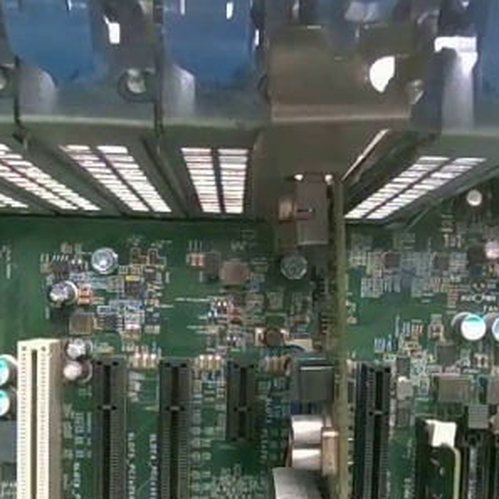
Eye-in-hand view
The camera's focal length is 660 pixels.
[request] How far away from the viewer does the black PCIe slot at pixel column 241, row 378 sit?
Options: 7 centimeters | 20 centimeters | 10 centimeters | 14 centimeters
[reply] 20 centimeters
